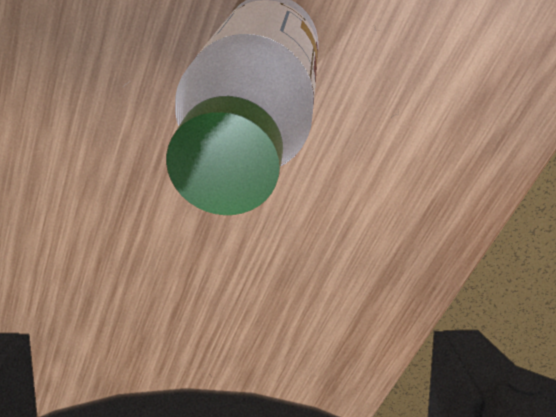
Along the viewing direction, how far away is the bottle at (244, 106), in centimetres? About 15.1 centimetres.
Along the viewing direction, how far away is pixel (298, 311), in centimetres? About 34.3 centimetres.
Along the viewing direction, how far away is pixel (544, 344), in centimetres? About 124.9 centimetres.
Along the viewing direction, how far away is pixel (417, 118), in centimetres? About 27.8 centimetres.
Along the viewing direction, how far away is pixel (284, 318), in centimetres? About 34.7 centimetres.
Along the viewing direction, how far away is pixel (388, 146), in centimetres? About 28.6 centimetres.
